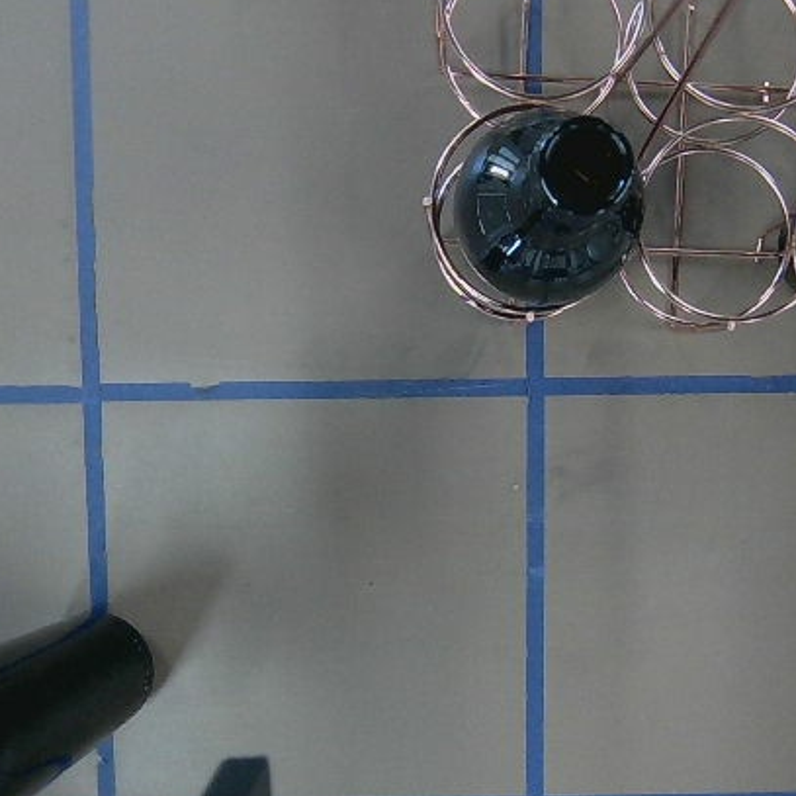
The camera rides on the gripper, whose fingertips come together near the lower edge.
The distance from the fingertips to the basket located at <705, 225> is 39.2 cm.
